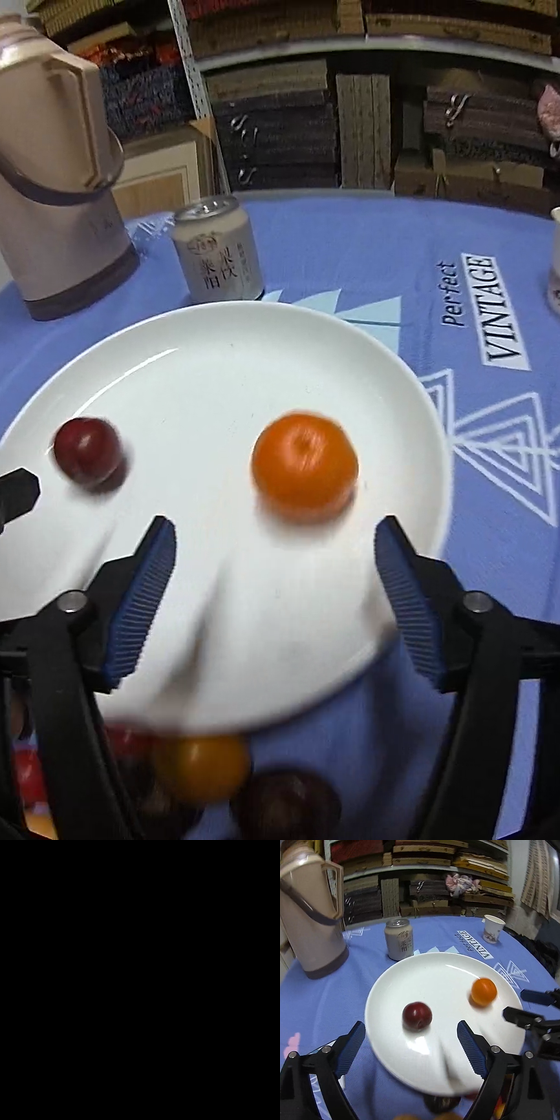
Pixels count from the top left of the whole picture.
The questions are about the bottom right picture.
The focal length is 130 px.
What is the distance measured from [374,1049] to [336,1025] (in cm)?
11.1

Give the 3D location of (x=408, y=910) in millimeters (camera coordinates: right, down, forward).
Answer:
(-98, -668, 1152)

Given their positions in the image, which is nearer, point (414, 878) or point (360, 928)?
point (360, 928)

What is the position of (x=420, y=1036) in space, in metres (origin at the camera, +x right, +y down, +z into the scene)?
(0.001, 0.081, 0.180)

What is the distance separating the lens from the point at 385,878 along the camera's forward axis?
0.925 meters

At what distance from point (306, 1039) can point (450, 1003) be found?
278 millimetres

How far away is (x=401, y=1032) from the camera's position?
181 mm

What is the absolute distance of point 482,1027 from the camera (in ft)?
0.608

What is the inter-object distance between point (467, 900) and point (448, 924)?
2.807ft

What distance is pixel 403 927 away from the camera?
0.266 metres

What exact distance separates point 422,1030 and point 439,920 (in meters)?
0.468

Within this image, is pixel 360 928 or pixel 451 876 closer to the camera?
pixel 360 928

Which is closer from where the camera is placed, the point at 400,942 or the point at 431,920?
the point at 400,942

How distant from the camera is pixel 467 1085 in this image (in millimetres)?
108

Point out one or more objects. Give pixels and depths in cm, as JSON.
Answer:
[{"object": "plum", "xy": [417, 1016], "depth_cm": 15.9}]

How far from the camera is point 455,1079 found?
126mm

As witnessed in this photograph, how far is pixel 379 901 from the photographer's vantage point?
1.038 m

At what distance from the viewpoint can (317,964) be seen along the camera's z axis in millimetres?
260
